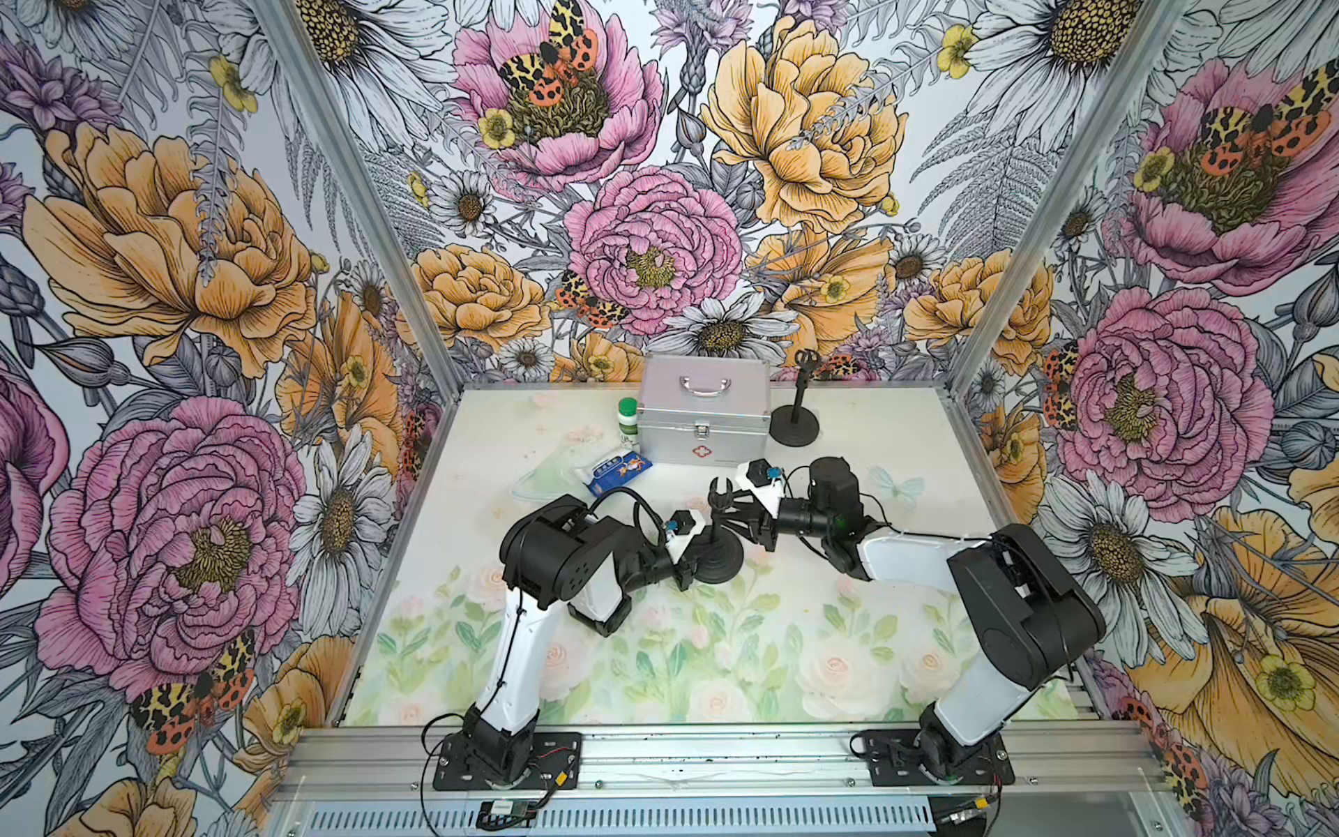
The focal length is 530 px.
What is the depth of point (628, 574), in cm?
81.1
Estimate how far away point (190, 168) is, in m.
0.606
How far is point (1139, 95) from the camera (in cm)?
77.8
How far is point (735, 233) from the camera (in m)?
0.984
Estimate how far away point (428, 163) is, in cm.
88.7
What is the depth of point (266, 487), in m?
0.721
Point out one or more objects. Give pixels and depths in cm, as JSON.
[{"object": "black round stand base", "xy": [781, 425], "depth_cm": 115.7}, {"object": "blue snack packet", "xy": [612, 475], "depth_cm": 105.1}, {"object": "clear plastic bag", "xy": [562, 475], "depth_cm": 107.6}, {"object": "green capped white bottle", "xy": [626, 413], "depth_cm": 105.6}]
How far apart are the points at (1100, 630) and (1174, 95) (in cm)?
74.0
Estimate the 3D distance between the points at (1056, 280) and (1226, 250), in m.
0.299
